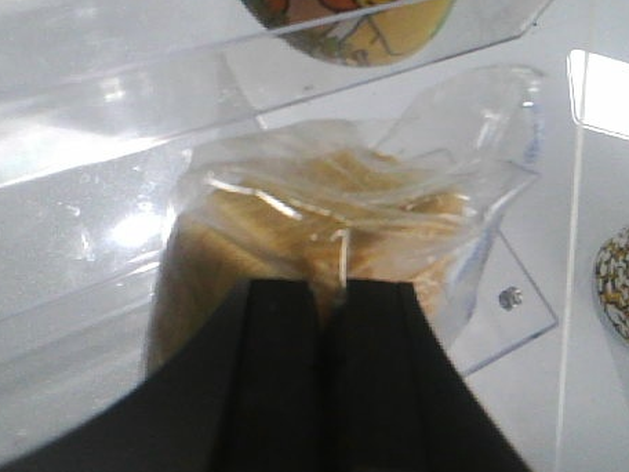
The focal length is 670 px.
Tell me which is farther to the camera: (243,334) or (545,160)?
(545,160)

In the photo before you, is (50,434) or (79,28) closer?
(50,434)

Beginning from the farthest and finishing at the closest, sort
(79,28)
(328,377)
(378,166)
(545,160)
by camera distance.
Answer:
(545,160) → (79,28) → (378,166) → (328,377)

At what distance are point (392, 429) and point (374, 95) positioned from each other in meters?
0.376

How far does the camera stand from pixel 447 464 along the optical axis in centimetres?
7.6

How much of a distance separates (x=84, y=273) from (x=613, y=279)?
0.959 feet

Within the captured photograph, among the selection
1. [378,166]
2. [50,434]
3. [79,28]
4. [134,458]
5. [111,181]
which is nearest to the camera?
[134,458]

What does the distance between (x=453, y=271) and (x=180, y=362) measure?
77mm

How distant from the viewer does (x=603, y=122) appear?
1.574 feet

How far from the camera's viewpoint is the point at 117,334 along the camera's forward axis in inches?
12.88

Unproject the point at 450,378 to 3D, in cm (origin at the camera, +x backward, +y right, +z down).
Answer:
(-9.1, 1.8, 1.9)

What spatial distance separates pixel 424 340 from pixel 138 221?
27.7cm

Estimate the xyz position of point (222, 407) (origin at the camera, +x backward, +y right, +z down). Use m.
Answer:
(-0.081, -0.011, 0.020)

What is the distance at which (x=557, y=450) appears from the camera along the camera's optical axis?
1.197 feet

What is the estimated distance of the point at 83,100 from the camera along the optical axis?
0.137 m

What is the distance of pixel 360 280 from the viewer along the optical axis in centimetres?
11.6

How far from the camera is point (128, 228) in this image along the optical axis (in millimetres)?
351

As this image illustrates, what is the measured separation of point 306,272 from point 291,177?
3.8cm

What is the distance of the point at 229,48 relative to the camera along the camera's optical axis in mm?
156

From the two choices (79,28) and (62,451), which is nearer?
(62,451)

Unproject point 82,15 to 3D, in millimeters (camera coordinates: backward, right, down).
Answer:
(-402, -140, -132)

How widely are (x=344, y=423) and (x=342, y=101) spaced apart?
366mm

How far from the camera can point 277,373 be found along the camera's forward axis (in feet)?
0.297
